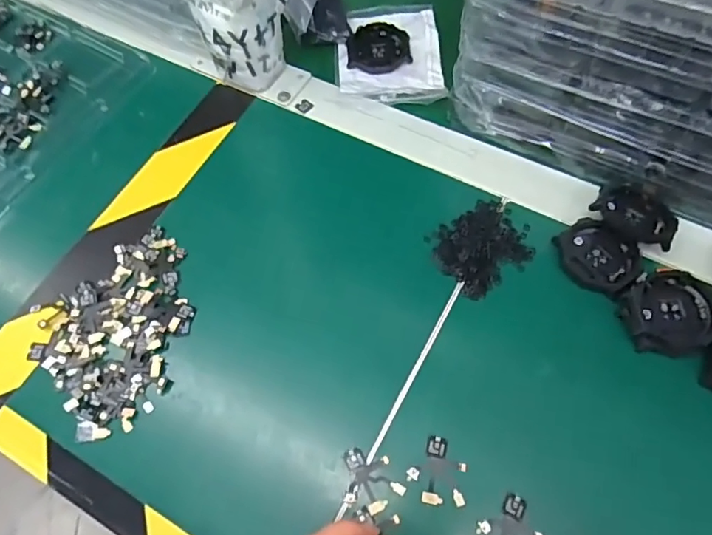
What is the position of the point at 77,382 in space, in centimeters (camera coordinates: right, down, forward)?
(-17.0, 7.0, 32.3)

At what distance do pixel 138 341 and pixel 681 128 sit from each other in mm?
366

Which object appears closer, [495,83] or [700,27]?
[700,27]

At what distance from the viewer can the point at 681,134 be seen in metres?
0.33

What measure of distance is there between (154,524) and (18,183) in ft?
0.88

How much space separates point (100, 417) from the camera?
0.31 meters

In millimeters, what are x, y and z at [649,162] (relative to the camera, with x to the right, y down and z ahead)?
(200, -72, 359)

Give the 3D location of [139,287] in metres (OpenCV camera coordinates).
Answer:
(-0.144, 0.013, 0.351)

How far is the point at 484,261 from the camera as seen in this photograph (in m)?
0.35

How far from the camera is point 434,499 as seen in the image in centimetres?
28.6

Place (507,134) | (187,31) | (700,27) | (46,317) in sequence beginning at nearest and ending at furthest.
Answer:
(700,27)
(46,317)
(507,134)
(187,31)

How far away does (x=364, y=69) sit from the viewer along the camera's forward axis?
1.468 ft

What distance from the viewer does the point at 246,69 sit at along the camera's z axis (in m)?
0.41

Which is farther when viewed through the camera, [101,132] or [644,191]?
[101,132]

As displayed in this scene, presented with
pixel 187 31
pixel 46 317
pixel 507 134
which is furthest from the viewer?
pixel 187 31

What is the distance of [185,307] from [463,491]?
0.668ft

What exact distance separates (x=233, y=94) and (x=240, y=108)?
0.042ft

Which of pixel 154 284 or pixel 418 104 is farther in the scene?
pixel 418 104

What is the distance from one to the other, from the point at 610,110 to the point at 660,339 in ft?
0.49

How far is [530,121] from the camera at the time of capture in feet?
1.23

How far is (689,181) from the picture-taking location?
0.35m

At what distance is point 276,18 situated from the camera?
1.299 feet

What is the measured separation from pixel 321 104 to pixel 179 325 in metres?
0.21
